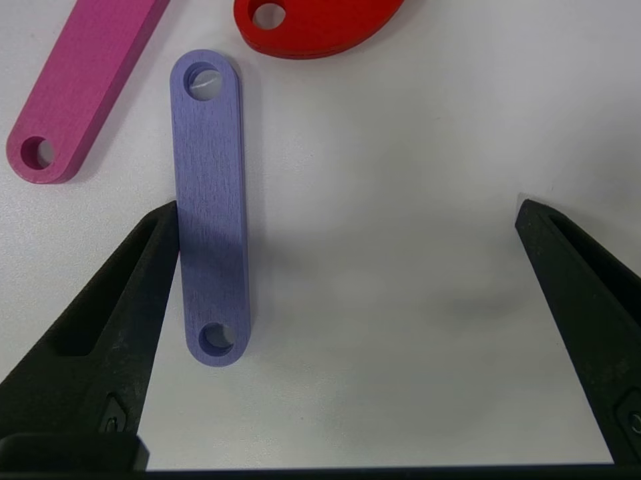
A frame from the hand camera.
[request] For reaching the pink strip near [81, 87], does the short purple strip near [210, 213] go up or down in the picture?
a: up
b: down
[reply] a
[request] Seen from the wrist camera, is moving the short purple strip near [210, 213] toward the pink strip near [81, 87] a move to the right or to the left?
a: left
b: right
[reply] a
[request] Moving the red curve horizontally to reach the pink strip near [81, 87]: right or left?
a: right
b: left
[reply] b
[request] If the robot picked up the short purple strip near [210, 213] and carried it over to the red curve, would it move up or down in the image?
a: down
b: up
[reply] b
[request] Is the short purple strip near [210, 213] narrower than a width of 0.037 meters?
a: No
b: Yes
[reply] b
